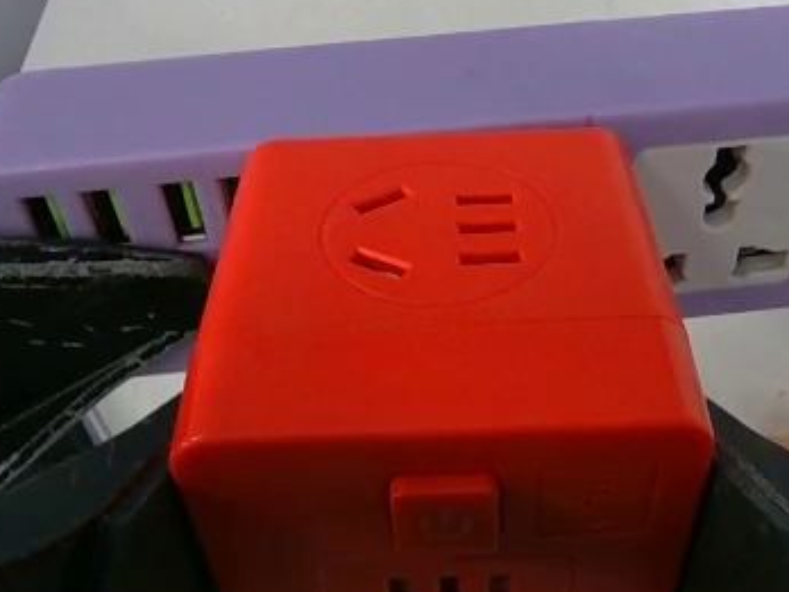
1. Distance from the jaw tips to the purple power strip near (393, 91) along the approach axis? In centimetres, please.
About 3 centimetres along the axis.
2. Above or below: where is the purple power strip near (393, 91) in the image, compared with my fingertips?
In the image, the purple power strip near (393, 91) is above the fingertips.
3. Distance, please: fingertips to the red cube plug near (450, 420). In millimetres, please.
57 millimetres from the fingertips.
